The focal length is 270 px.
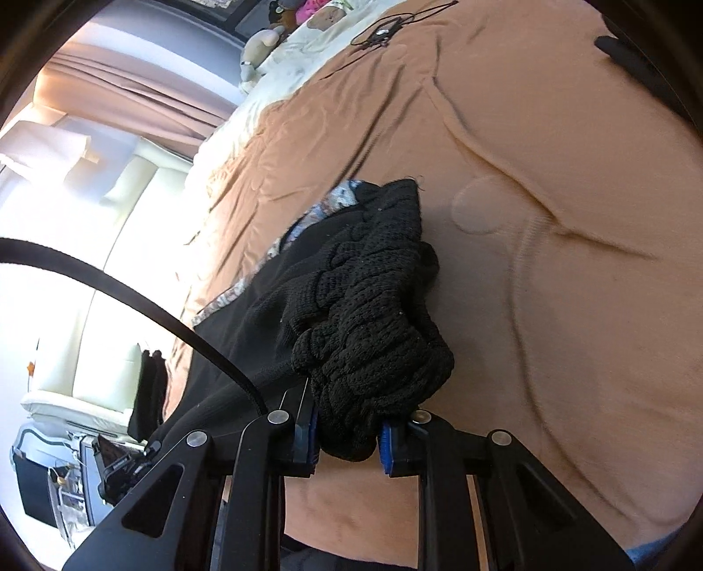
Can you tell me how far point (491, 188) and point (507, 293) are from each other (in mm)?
81

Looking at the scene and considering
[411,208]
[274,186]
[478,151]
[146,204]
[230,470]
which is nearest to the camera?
[230,470]

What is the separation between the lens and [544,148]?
0.462ft

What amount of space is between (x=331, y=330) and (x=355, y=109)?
375mm

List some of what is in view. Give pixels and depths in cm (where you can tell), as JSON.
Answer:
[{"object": "dark cable", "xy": [387, 26]}, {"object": "bedcover", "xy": [548, 263], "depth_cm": 13.0}, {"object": "pants", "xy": [374, 307], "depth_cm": 9.8}]

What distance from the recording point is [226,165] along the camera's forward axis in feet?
2.965

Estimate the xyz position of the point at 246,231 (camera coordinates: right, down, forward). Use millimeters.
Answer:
(-195, -129, 495)

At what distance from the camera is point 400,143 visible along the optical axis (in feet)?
0.831

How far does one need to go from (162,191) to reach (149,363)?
1.285m

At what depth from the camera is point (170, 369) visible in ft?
2.382

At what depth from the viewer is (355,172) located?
292mm

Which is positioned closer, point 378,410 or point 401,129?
point 378,410

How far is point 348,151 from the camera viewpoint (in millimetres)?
315

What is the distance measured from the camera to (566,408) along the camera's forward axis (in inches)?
3.94

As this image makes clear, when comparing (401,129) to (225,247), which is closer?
(401,129)

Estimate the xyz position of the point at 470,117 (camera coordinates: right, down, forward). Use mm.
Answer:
(110, -164, 196)

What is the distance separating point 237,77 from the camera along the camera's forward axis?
112.7 cm

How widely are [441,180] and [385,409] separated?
19.1 centimetres
